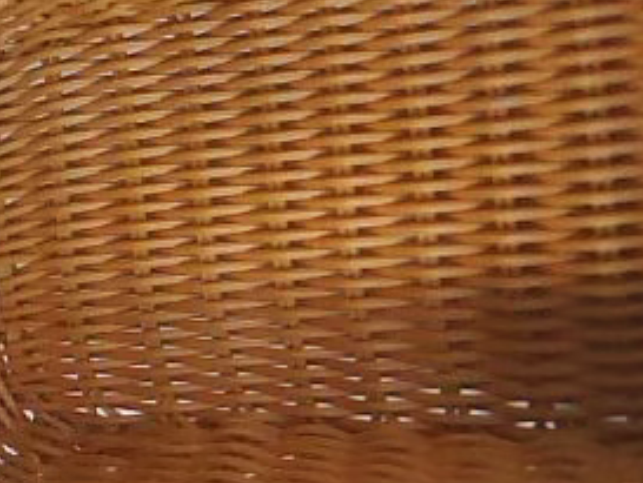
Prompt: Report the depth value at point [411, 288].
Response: about 32.0 centimetres

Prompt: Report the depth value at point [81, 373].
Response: about 37.6 centimetres

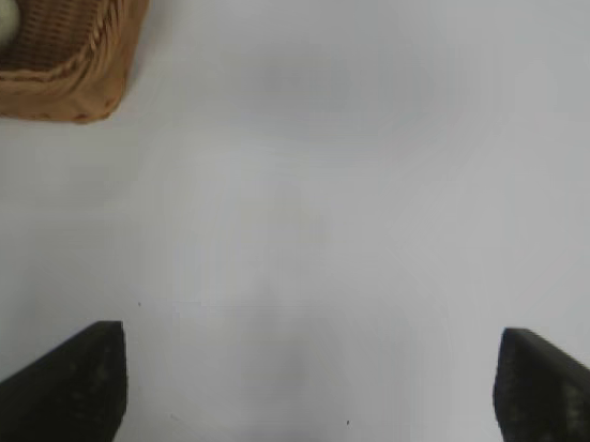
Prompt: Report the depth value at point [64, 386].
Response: about 9.4 centimetres

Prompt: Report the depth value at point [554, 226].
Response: about 33.8 centimetres

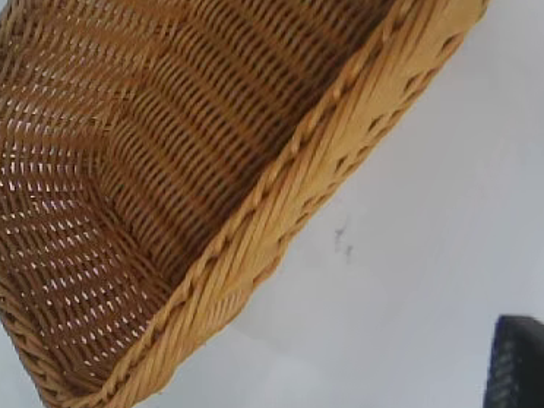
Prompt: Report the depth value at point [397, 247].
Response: about 32.6 centimetres

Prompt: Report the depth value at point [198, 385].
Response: about 39.0 centimetres

